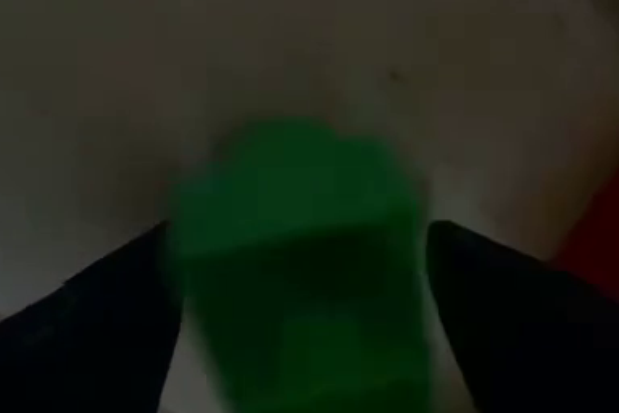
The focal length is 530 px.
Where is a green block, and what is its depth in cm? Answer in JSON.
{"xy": [299, 215], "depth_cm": 9.4}
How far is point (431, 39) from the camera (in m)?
0.09
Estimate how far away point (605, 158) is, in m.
0.11
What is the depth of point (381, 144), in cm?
10.3
